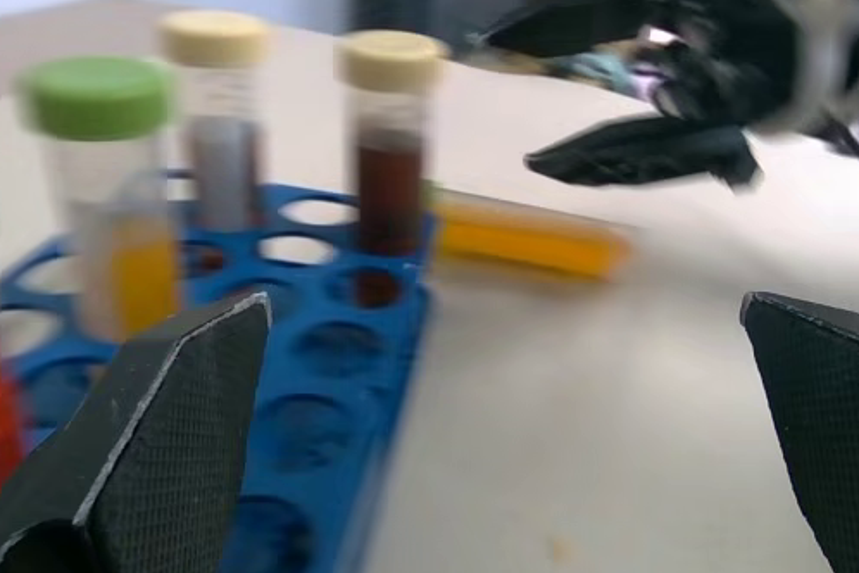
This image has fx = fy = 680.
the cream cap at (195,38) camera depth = 21.6cm.
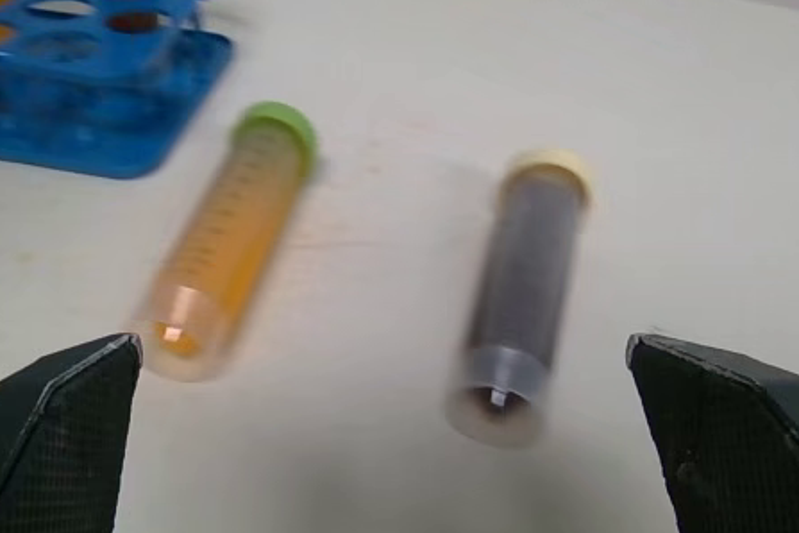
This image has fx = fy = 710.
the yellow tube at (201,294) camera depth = 21.4cm.
